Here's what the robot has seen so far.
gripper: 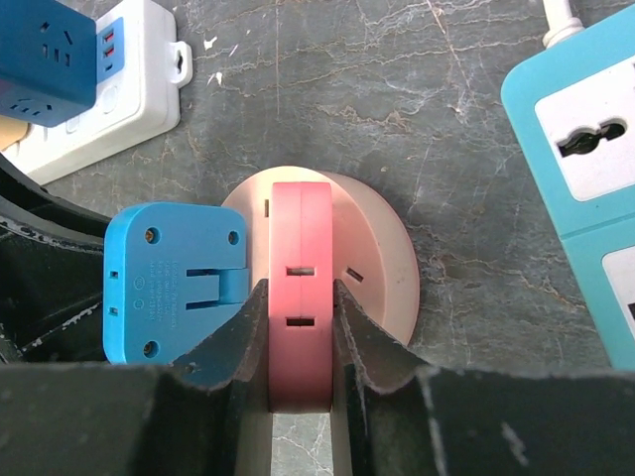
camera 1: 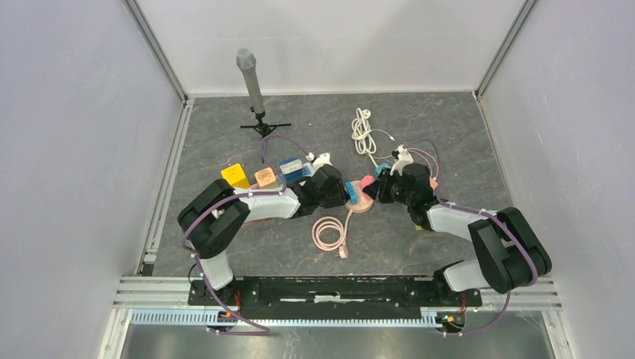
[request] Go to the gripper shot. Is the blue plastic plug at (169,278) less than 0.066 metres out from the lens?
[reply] No
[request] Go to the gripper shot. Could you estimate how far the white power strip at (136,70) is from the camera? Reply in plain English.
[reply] The white power strip at (136,70) sits about 0.243 metres away.
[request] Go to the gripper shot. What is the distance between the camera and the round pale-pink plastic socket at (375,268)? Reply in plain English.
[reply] Roughly 0.159 metres.
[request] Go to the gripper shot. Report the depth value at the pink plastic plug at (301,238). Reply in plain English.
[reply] 0.115 metres from the camera.
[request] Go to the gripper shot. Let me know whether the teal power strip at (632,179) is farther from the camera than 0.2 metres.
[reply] No
